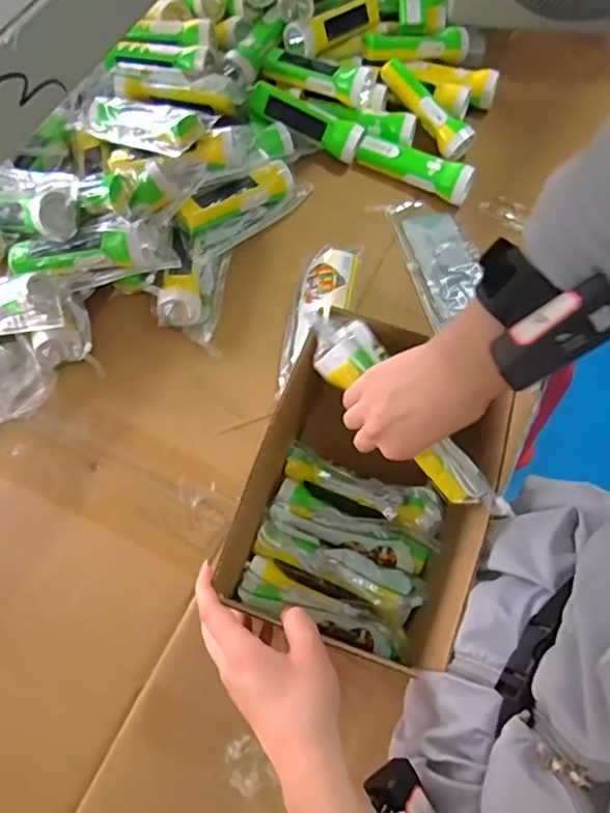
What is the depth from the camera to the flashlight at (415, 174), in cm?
83.8
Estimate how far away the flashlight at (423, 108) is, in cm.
85.5
